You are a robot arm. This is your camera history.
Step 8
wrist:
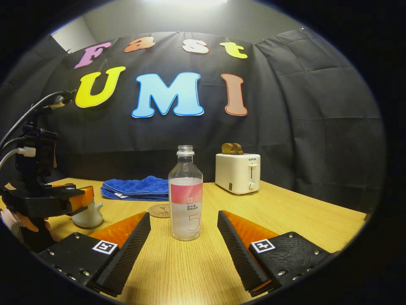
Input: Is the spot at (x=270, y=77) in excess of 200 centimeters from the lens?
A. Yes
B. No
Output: B
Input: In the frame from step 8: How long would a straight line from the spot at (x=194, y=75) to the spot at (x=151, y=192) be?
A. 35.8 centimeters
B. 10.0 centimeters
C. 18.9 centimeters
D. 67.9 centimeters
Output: D
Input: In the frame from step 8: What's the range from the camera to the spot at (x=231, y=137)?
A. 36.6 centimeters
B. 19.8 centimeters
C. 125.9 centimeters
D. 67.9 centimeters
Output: D
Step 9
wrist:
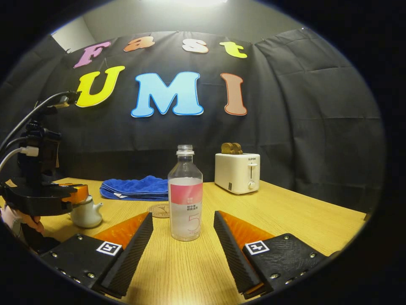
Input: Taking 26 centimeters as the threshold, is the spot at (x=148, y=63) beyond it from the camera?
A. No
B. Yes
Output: B
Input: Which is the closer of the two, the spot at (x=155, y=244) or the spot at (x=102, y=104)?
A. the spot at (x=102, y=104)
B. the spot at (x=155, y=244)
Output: B
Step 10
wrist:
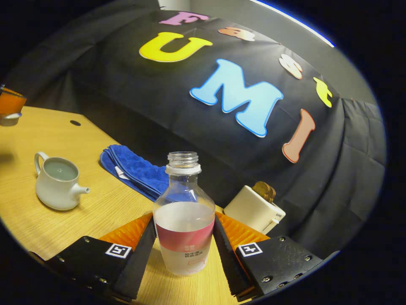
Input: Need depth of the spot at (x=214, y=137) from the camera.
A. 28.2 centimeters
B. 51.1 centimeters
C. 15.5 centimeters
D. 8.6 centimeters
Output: B
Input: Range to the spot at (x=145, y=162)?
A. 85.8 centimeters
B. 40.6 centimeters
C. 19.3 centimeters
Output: B
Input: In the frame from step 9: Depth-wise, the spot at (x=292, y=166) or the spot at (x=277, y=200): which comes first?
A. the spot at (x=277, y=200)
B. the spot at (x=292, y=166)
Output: A
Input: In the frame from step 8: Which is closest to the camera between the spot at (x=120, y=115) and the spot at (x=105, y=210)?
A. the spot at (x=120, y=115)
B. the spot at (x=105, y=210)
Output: B
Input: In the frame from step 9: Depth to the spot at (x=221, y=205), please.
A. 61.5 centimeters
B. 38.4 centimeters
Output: B
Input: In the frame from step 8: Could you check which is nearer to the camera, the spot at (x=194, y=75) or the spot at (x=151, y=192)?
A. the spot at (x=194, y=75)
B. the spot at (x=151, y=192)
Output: B
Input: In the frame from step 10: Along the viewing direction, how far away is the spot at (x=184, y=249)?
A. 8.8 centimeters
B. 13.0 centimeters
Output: A
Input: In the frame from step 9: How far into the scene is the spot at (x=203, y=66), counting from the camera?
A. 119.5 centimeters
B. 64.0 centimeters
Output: B
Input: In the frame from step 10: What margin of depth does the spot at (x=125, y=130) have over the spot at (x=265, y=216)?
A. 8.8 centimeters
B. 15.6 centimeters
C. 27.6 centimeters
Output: B
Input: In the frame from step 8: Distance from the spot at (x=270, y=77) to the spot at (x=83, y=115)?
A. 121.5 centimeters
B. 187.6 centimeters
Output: A
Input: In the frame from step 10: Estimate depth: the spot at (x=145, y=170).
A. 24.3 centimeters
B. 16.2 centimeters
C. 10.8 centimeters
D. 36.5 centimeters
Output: D
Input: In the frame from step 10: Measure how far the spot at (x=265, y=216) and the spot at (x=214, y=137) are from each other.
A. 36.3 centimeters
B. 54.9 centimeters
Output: A
